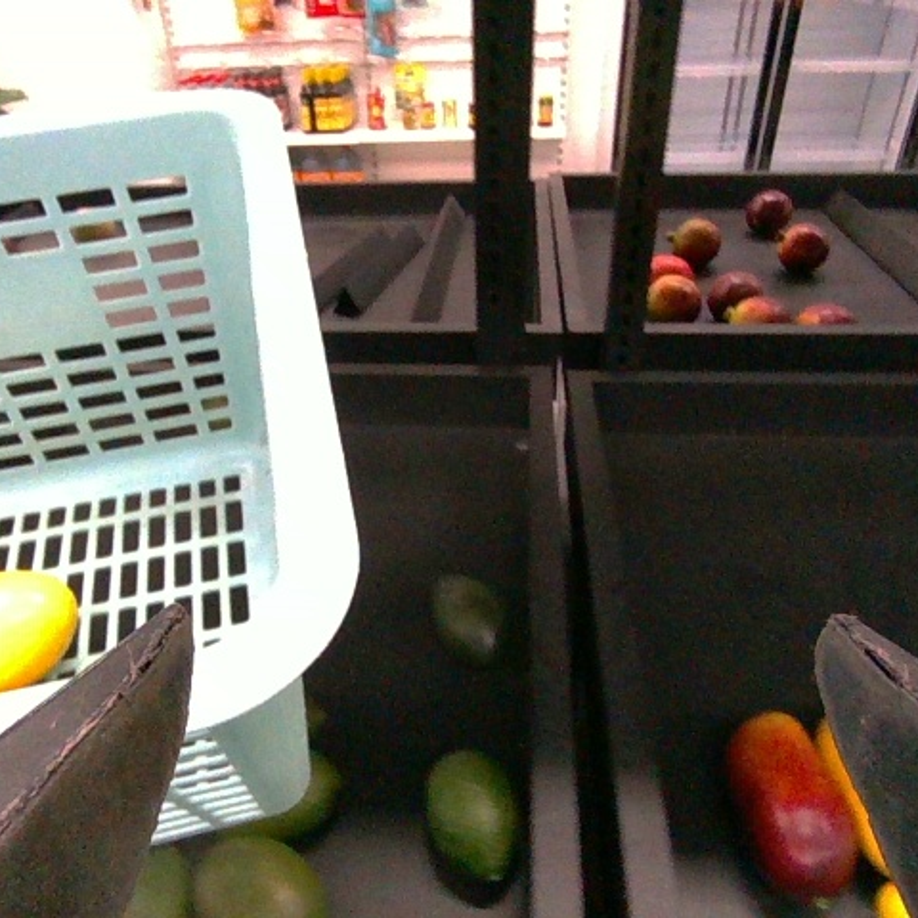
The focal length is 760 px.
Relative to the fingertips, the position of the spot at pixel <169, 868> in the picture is lower.
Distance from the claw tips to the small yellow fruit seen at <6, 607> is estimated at 0.291 m.
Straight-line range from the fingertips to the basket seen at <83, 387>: 0.349 m.
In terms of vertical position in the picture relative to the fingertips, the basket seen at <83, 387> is further up.
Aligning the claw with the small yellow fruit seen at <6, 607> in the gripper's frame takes 0.191 m left and 0.140 m down.
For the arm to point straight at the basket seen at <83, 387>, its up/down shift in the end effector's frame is 0.088 m down.
